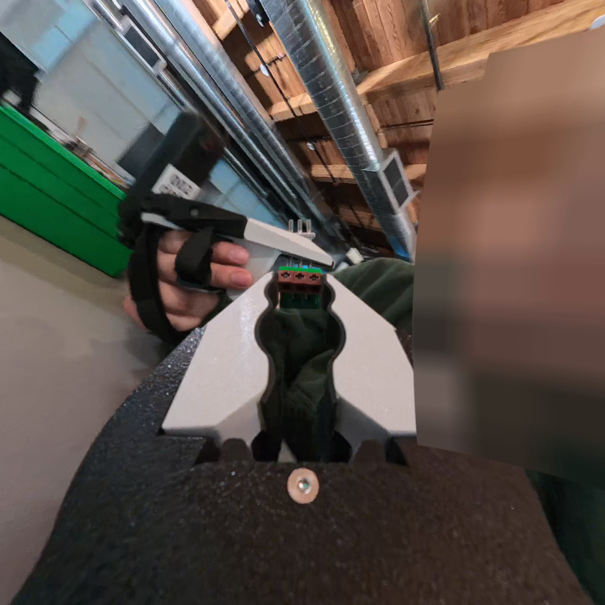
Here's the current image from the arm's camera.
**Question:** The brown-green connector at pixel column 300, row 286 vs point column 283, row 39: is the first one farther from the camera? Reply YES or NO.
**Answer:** NO

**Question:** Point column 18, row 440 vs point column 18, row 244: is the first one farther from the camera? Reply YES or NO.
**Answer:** NO

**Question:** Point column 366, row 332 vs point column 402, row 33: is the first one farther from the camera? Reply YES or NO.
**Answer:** NO

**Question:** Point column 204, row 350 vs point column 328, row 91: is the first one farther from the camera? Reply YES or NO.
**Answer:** NO

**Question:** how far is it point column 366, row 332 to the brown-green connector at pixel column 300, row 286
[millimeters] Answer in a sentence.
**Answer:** They're about 62mm apart.

